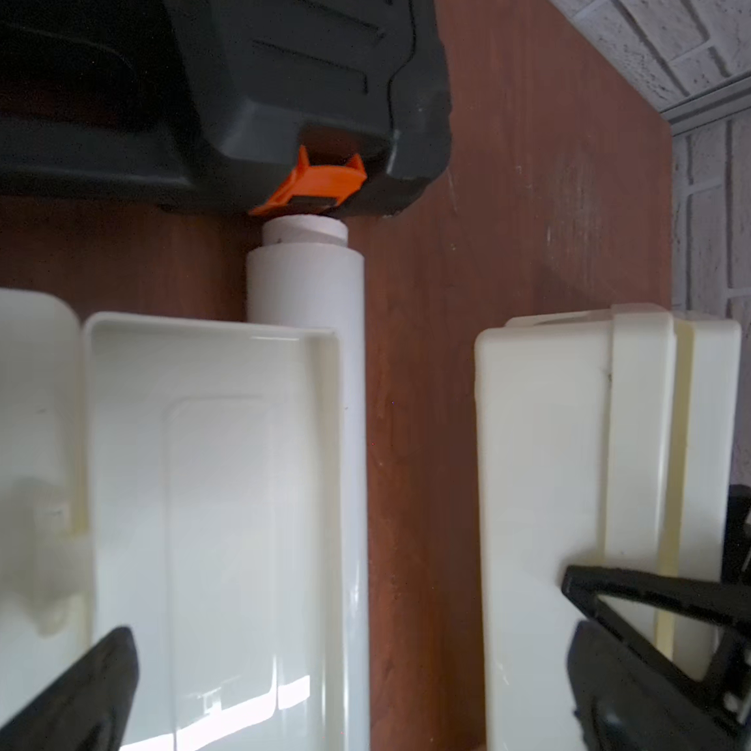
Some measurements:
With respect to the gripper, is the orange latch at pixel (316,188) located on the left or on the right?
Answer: Left.
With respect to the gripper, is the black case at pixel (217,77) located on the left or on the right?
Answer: Left.
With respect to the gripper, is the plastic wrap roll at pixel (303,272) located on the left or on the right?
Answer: Left.
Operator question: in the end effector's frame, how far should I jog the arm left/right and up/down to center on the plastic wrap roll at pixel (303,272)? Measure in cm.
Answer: Left by 2.3 cm; up by 4.5 cm.
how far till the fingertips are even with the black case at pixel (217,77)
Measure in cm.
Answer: 9.5 cm.
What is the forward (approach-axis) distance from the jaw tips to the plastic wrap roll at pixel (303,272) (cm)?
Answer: 12.0 cm.
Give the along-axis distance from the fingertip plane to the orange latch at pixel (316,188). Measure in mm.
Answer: 128 mm.
